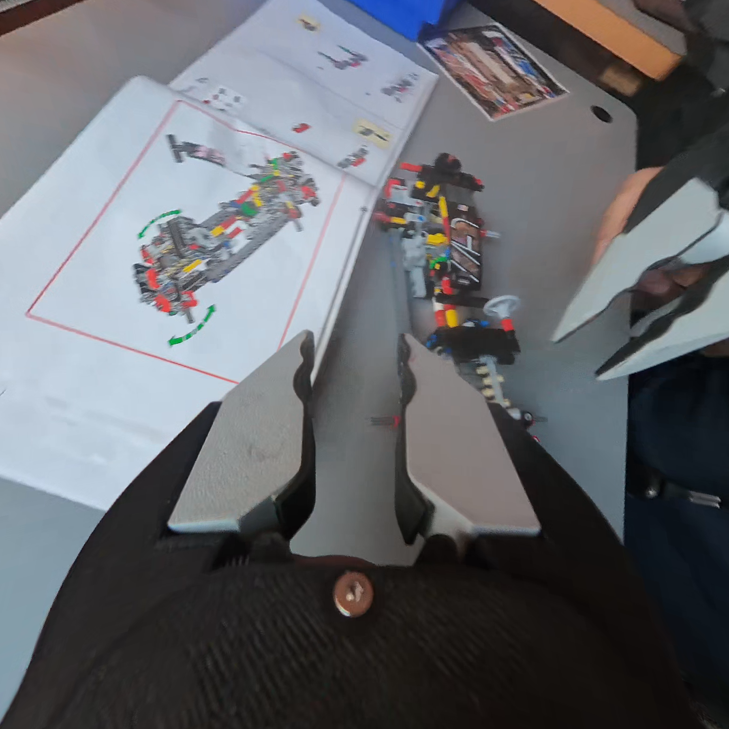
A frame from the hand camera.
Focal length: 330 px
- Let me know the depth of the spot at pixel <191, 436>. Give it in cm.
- 8.1cm
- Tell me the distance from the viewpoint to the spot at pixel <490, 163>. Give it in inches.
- 14.3in
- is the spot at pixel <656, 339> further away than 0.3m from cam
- no
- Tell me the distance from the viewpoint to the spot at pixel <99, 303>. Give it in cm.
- 18.6cm
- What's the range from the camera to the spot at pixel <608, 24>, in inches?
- 18.5in
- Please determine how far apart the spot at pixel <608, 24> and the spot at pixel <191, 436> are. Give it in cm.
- 73.7cm
